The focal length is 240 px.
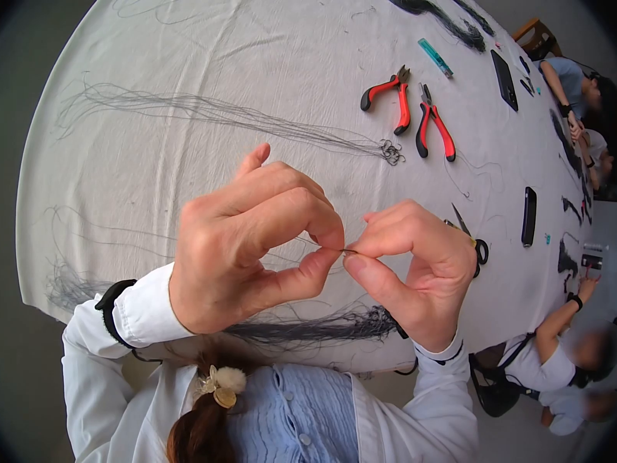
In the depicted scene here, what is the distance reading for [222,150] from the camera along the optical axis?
23.2 cm

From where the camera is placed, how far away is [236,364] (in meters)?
0.252

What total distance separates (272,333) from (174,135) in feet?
0.830

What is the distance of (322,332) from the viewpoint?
10.75 inches

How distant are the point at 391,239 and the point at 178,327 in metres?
0.132

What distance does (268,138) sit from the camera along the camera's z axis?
24.0cm

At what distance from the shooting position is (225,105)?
22.6 cm

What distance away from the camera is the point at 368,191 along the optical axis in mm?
274

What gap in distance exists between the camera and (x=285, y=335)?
0.263 metres

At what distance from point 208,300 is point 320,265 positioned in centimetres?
5.8

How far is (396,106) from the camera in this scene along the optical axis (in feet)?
0.896

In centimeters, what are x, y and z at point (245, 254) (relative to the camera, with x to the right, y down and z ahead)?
(-2.4, 0.9, 8.9)

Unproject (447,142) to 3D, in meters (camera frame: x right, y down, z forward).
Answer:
(0.207, -0.131, 0.290)

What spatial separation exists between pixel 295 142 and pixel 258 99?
0.067 meters

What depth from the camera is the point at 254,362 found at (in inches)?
10.21

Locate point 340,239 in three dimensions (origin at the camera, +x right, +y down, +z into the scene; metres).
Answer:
(0.016, 0.004, 0.118)

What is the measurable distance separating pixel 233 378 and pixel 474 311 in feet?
1.375

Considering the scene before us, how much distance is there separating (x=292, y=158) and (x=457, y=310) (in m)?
0.213
